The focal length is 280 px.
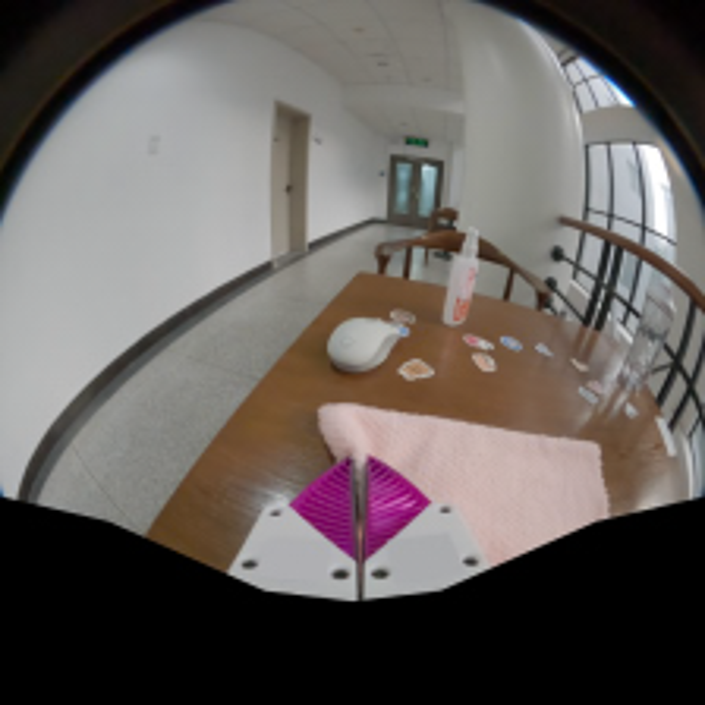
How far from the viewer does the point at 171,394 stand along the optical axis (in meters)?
1.24

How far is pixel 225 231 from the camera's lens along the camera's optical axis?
211.0 cm

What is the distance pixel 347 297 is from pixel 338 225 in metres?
4.66

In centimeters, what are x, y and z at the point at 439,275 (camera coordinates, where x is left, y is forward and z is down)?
(-108.6, 327.9, -96.4)

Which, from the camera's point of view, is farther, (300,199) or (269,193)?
(300,199)

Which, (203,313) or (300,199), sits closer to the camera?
(203,313)

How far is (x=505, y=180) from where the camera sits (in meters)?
1.09

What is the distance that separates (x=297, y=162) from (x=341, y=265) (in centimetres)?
164.5

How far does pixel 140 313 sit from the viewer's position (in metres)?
1.44

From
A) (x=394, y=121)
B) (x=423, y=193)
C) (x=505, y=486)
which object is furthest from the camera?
(x=423, y=193)

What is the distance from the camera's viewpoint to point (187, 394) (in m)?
1.26

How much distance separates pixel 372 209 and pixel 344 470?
7.02 meters

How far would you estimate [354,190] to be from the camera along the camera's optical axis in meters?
4.83

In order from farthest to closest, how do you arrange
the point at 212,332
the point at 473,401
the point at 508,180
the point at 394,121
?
the point at 394,121, the point at 212,332, the point at 508,180, the point at 473,401

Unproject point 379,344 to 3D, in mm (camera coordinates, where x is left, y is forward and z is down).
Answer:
(-29, 302, -8)

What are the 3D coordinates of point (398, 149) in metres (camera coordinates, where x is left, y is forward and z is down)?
(-1.181, 5.701, -5.298)

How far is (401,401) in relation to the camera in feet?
0.88

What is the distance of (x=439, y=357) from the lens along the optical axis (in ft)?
1.11

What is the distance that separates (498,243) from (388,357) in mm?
1342

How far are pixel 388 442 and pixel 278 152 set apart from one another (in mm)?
3743

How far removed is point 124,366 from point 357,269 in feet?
8.59

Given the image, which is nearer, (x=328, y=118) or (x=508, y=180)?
(x=508, y=180)

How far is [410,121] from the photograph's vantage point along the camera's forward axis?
4121 mm
